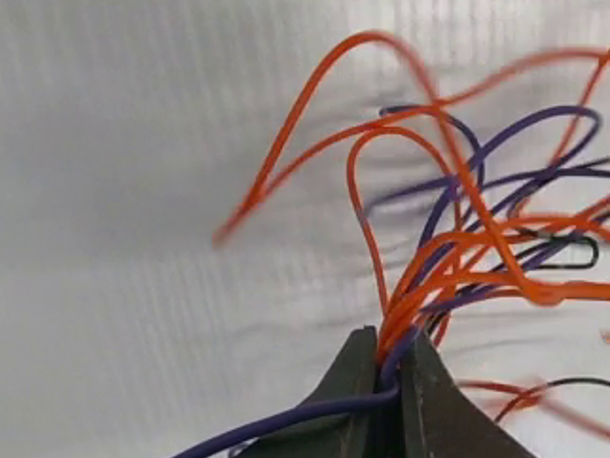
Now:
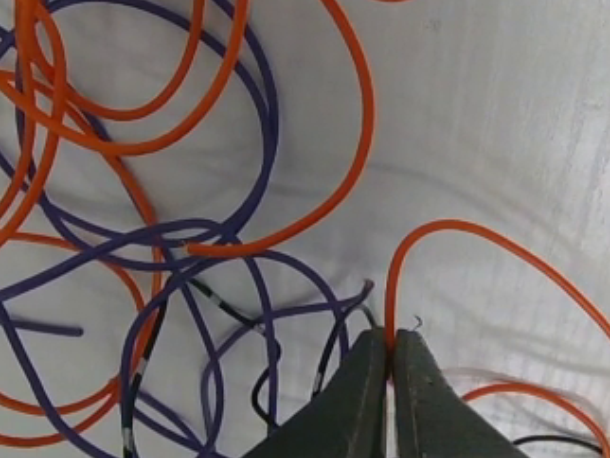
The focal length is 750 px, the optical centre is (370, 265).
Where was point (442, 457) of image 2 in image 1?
on the gripper
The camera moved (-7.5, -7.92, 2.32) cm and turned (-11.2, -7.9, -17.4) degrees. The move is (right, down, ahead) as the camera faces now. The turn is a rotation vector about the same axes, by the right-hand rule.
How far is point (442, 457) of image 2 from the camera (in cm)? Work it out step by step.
In image 1: it moves with the camera, so can't triangulate
Estimated depth ≈ 8.3 cm
